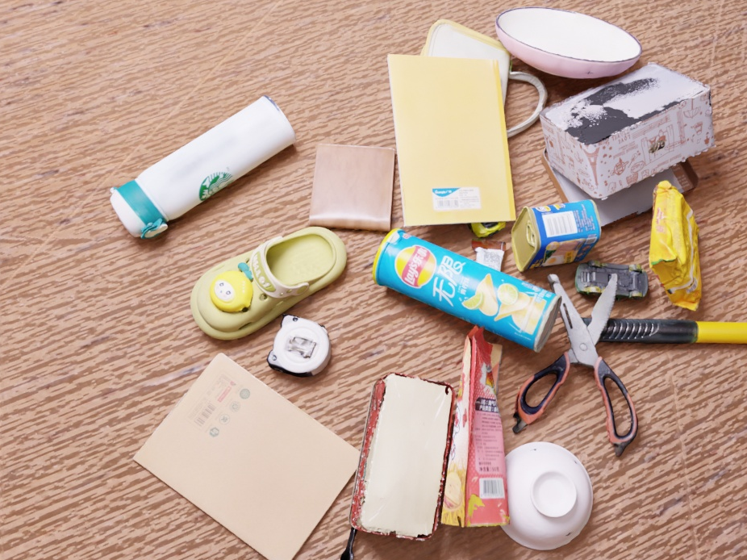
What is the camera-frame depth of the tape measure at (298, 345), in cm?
84.9
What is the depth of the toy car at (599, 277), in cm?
91.0
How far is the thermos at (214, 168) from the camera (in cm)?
88.5
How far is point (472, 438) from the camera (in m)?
0.766
